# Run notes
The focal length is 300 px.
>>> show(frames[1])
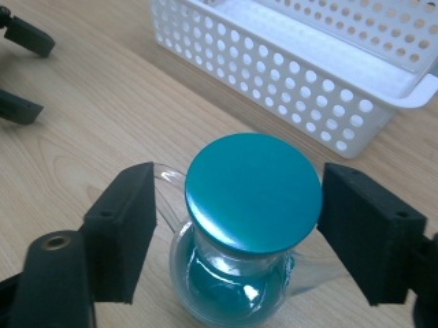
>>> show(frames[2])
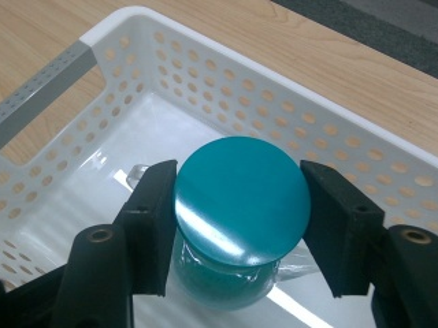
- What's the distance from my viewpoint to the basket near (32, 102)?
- 161 mm
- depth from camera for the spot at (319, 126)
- 176 mm
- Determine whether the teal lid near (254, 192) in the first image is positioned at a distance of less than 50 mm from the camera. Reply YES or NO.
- NO
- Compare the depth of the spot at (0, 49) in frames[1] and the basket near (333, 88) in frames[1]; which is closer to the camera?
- the basket near (333, 88) in frames[1]
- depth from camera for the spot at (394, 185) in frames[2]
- 176 mm
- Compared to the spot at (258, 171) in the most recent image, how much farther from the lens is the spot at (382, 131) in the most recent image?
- 72 mm
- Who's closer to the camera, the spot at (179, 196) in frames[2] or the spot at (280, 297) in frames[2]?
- the spot at (179, 196) in frames[2]
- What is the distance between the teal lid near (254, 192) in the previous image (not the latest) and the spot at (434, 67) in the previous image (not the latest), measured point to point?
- 187 mm
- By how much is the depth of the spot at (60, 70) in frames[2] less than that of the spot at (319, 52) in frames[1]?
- 160 mm
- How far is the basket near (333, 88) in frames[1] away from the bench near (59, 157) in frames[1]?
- 215 mm
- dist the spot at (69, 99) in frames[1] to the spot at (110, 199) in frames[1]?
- 239 mm
